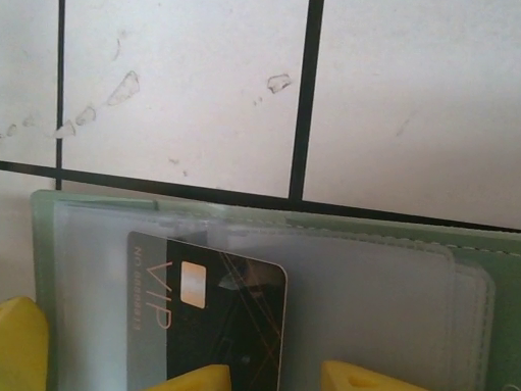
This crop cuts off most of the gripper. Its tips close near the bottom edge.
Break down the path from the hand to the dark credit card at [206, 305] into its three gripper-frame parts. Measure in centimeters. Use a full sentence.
Getting the fingertips onto the dark credit card requires moving 1.8 cm to the left, 0.9 cm up and 1.9 cm forward.
